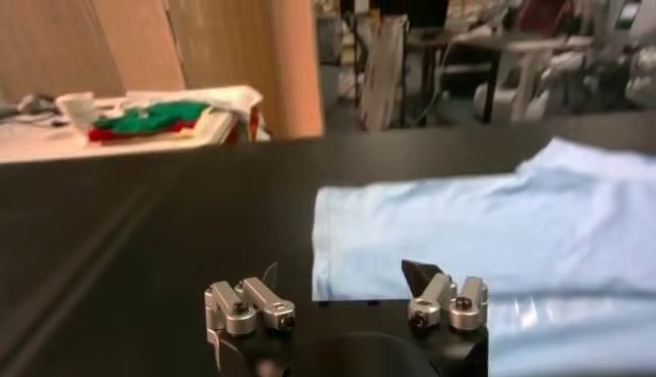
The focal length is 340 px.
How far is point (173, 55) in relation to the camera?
63.94 inches

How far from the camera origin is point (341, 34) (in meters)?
5.159

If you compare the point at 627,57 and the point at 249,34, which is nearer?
the point at 627,57

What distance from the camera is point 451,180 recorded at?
49.8 cm

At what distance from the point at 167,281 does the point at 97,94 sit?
1.935 m

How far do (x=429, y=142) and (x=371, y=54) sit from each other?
7.994ft

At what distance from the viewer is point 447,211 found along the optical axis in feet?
1.416

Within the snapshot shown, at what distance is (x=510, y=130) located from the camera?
25.34 inches

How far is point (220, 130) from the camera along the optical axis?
0.818m

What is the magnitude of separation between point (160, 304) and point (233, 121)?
0.733 meters

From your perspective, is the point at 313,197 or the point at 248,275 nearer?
the point at 248,275

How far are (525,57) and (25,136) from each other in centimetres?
193.7

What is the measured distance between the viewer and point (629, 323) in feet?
0.894

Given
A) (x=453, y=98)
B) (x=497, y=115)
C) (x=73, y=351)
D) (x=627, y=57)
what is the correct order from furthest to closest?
1. (x=453, y=98)
2. (x=497, y=115)
3. (x=627, y=57)
4. (x=73, y=351)

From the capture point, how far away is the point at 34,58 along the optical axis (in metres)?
1.657

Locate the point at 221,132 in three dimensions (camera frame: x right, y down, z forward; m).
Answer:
(-0.262, -0.139, 0.826)

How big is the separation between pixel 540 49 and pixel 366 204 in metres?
1.492

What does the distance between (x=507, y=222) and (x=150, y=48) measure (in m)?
1.832

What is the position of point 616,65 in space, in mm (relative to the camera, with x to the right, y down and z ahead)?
(1181, -509, 1367)

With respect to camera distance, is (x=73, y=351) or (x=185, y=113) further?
(x=185, y=113)

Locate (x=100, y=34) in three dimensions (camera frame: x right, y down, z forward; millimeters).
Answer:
(-1182, -805, 1729)

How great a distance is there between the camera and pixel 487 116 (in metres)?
2.443

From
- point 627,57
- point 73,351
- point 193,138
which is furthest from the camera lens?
point 627,57
